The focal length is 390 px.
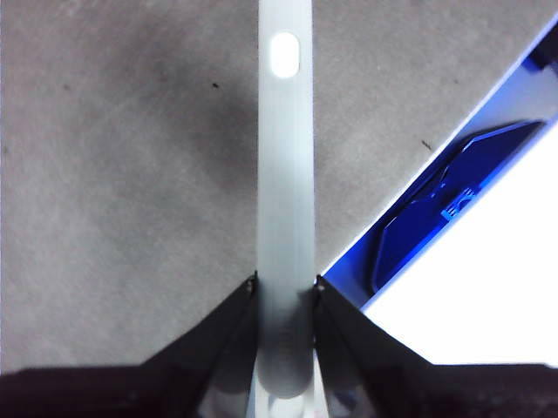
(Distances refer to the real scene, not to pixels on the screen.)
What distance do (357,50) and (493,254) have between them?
6.66 inches

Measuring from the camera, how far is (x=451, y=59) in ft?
0.896

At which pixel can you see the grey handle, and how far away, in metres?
(286, 157), 0.116 metres

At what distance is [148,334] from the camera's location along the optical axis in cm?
29.9

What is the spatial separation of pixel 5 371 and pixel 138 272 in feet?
0.447

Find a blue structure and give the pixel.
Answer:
(436, 219)

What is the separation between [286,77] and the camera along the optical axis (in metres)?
0.116

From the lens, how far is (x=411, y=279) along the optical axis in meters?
0.275

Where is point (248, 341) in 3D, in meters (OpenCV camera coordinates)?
(-0.010, 0.037, 0.110)

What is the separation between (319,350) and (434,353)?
0.632ft

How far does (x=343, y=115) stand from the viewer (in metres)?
0.282

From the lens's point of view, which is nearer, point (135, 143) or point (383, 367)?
point (383, 367)

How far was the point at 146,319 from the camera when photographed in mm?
299

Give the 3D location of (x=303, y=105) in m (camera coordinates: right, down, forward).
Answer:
(0.005, -0.031, 0.117)

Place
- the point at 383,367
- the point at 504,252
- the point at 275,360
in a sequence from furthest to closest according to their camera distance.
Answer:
the point at 504,252, the point at 275,360, the point at 383,367

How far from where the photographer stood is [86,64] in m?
0.311

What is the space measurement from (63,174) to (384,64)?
257mm

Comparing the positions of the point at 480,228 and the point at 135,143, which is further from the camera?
the point at 135,143

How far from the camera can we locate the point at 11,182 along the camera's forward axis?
0.318m
